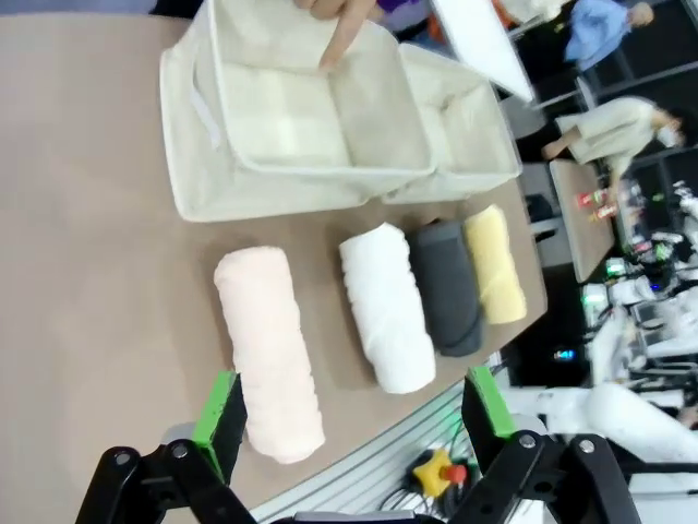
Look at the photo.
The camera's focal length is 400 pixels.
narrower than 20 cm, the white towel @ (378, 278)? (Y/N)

Y

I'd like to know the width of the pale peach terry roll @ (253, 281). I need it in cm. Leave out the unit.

7.2

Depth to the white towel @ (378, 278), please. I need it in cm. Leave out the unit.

47.2

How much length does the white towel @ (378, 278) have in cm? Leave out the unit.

20.1

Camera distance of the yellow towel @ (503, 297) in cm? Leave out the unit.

68.7

